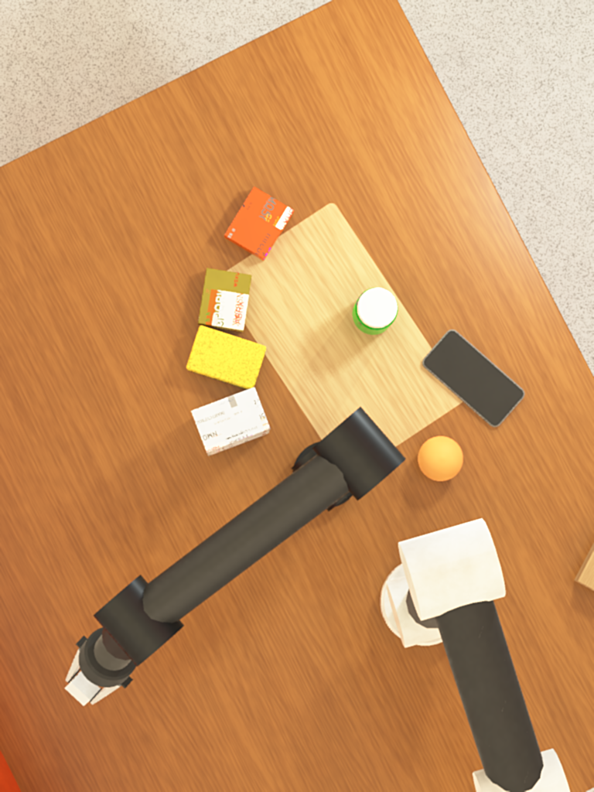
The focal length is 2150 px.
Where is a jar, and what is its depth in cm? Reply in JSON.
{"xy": [374, 311], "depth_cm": 313.9}
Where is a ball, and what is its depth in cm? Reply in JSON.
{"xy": [440, 459], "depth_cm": 316.8}
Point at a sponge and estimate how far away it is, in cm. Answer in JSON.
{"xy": [226, 357], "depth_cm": 320.1}
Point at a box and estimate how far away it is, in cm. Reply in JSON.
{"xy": [224, 299], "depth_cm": 321.3}
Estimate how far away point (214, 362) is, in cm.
320.0
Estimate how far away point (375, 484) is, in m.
2.52
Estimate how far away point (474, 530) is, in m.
2.60
